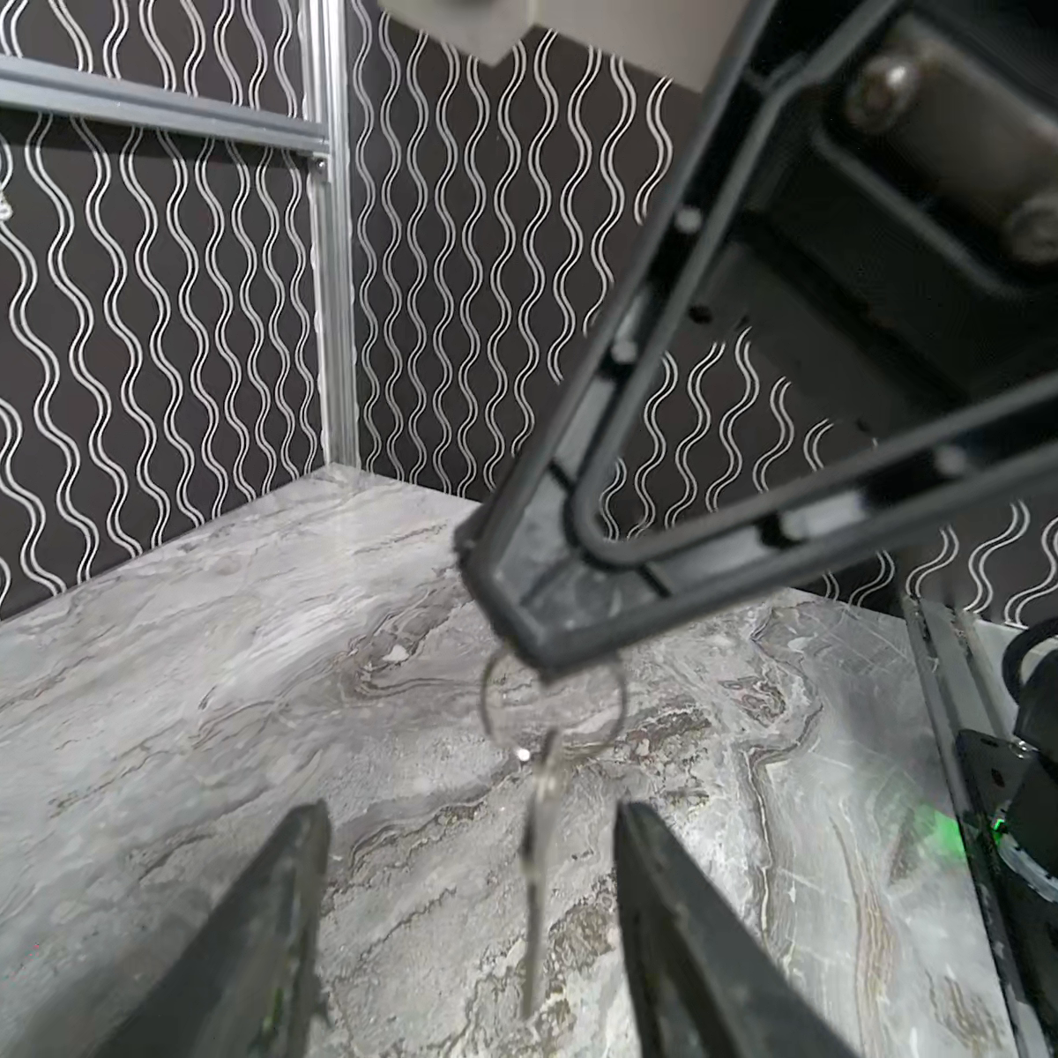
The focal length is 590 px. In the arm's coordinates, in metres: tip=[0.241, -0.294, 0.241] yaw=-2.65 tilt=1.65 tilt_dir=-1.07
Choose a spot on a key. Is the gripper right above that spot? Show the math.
Key: pixel (552, 758)
Going straight down, the gripper lands: below the image
Gap right in the image: about 0.064 m
Gap up in the image: about 0.247 m
Image right, in the arm's axes = (cos(yaw), sin(yaw)) = (cos(-2.65), sin(-2.65)) = (-0.882, -0.472)
Image up, in the arm's axes = (-sin(yaw), cos(yaw)) = (0.472, -0.882)
Move = gap right * image right + gap up * image up = 0.064 * (-0.882, -0.472) + 0.247 * (0.472, -0.882) = (0.060, -0.248) m
Goal = tip + move = (0.241, -0.294) + (0.060, -0.248) = (0.301, -0.542) m
Length of the move = sqrt(0.060^2 + (-0.248)^2) = 0.255 m
Lined up (within 0.02 m)? 0.255 >= 0.02, so no
